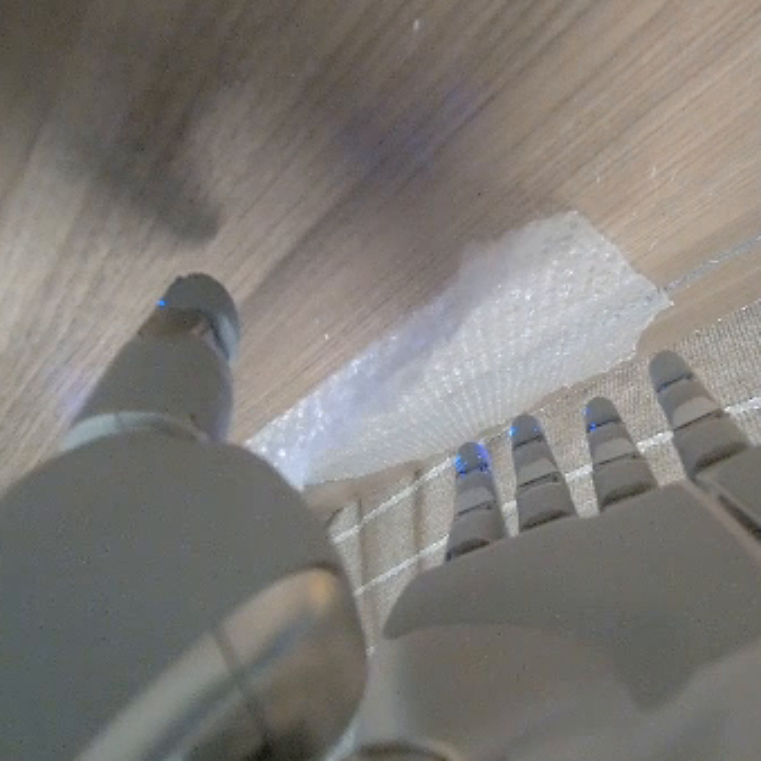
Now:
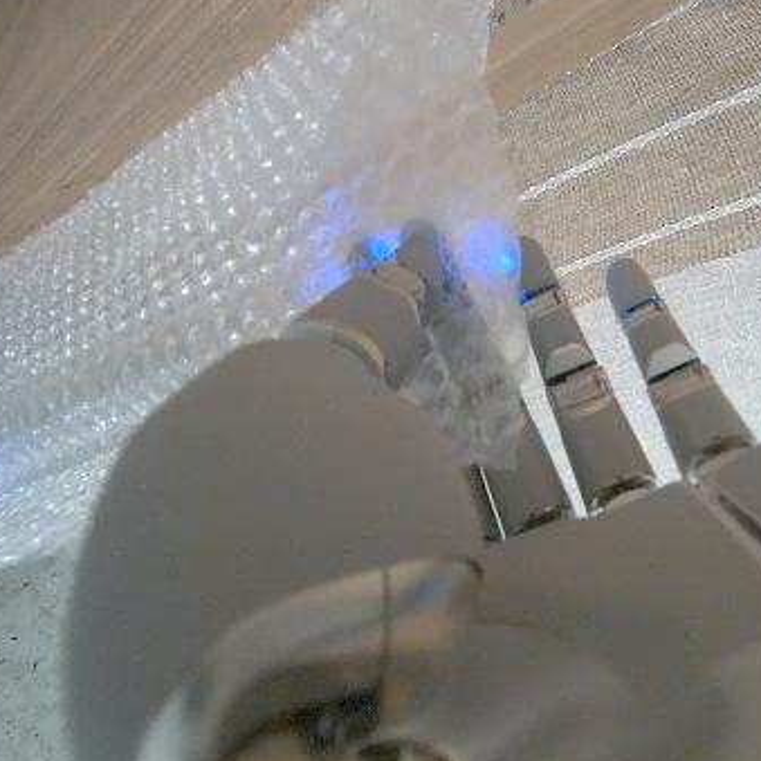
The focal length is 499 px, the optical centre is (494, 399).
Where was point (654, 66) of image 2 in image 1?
out of view
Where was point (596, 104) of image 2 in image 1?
[727, 358]
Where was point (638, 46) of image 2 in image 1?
out of view
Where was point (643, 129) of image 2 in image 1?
out of view
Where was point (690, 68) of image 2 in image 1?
out of view
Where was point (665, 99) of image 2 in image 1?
out of view
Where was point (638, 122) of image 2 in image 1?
out of view
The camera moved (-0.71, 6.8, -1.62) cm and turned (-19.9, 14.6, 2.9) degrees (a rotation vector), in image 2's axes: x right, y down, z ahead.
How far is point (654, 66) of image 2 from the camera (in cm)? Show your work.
In image 1: out of view, so can't triangulate
Depth ≈ 59.6 cm
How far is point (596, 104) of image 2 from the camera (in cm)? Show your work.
In image 1: (727, 358)
Lens distortion: small, but non-square pixels can throw off triangulation
Depth ≈ 63.2 cm
